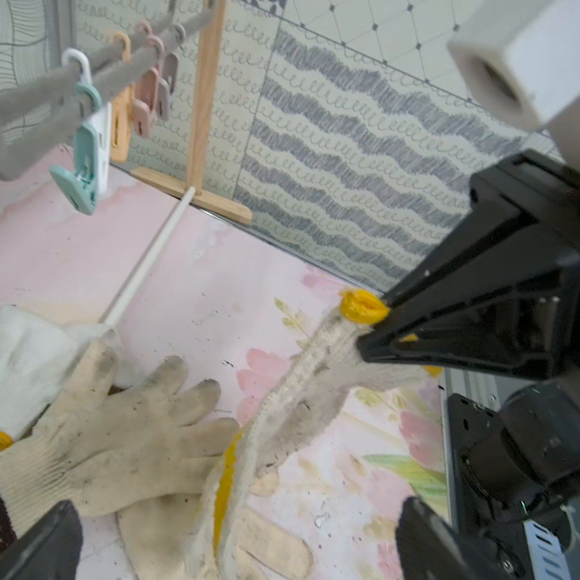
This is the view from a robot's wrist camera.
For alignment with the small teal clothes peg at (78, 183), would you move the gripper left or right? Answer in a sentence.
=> The small teal clothes peg at (78, 183) is positioned to the gripper's left.
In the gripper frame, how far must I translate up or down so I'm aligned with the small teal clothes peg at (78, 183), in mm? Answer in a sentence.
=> The up/down move of the end effector in its own frame that lines it up with the small teal clothes peg at (78, 183) is 57 mm up.
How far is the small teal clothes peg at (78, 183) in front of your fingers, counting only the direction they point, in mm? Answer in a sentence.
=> The approach-axis offset between the TCP and the small teal clothes peg at (78, 183) is 153 mm.
